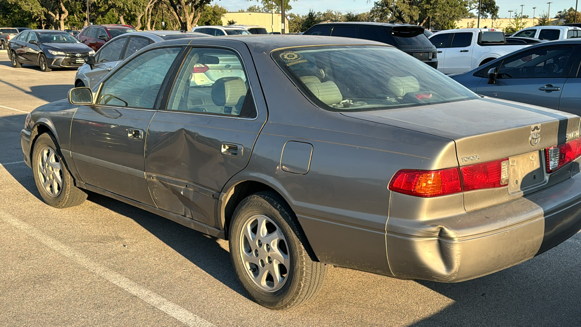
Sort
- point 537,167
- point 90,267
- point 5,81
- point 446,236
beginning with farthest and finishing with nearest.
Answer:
point 5,81 > point 90,267 > point 537,167 > point 446,236

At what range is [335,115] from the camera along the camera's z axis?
3353 millimetres

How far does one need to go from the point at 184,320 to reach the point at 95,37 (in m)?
23.4

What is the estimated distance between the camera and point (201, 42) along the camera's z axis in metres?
4.35

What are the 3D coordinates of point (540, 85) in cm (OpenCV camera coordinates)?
(337, -105, 812)

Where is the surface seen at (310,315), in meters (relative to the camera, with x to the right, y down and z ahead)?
(0.12, 0.91, 3.63)

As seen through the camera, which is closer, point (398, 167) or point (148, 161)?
point (398, 167)

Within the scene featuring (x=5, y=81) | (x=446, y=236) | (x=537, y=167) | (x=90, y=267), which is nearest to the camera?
(x=446, y=236)

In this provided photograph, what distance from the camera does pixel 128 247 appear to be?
15.7 ft

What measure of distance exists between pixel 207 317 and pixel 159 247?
1313 mm

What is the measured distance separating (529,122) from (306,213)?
1363mm

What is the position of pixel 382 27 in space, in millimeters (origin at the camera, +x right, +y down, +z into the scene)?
(1874, -2748, 12319)

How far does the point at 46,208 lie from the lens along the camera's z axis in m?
5.85

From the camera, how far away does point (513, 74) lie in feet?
28.0

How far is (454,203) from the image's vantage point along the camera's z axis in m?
3.02

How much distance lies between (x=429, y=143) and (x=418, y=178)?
0.18 m

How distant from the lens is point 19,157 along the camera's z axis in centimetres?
817

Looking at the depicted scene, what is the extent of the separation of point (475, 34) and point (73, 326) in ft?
52.1

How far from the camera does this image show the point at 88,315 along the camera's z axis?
3.64m

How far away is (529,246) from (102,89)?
11.8ft

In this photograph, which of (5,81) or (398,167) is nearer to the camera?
(398,167)

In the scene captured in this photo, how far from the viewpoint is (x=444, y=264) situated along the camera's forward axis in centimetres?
299

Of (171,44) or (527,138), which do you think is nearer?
(527,138)
